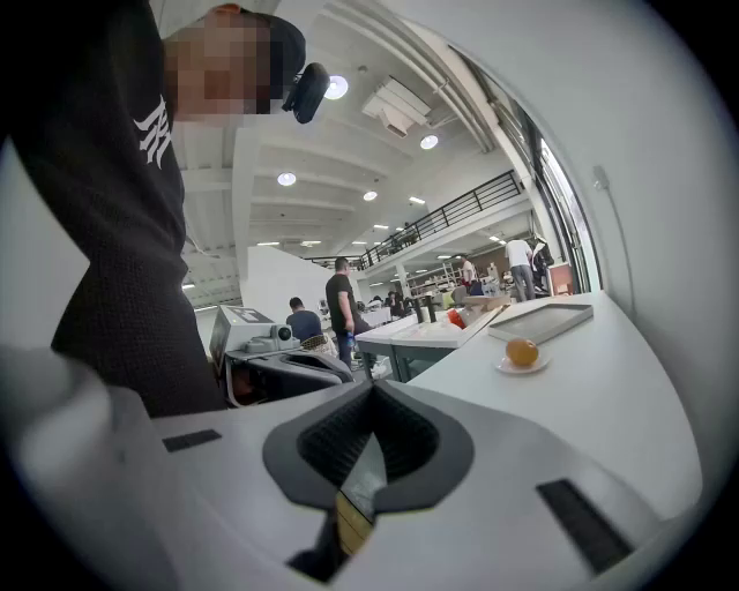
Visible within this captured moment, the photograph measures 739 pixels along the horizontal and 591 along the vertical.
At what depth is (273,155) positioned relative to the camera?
383.1cm

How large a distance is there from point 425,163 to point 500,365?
24.462 feet

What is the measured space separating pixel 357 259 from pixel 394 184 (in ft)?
12.689

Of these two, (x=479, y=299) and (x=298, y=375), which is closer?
(x=298, y=375)

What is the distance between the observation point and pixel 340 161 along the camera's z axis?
16.244 ft

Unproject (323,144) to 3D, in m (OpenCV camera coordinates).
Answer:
(-1.474, -4.437, 4.190)

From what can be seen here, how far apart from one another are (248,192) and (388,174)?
21.038 ft

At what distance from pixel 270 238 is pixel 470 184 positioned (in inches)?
329.47

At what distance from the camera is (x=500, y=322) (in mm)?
678

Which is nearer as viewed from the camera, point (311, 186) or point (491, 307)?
point (491, 307)

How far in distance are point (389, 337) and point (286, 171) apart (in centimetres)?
617.9

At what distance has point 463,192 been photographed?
17.483 feet

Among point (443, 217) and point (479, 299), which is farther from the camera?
point (443, 217)

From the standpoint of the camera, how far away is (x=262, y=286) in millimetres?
4387

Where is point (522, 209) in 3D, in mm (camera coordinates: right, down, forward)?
(4607, -2542, 4045)

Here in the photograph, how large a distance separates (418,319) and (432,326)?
189 mm

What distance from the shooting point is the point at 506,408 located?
254mm

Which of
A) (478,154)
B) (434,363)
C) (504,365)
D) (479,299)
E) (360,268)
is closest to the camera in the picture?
(504,365)

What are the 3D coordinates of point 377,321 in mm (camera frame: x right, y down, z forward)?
(114, 801, 4633)

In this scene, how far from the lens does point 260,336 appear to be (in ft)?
0.613

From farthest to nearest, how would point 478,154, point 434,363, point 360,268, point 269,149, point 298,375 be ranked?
point 360,268 → point 478,154 → point 269,149 → point 434,363 → point 298,375

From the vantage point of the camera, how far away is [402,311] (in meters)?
6.036

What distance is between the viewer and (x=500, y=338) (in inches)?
23.03
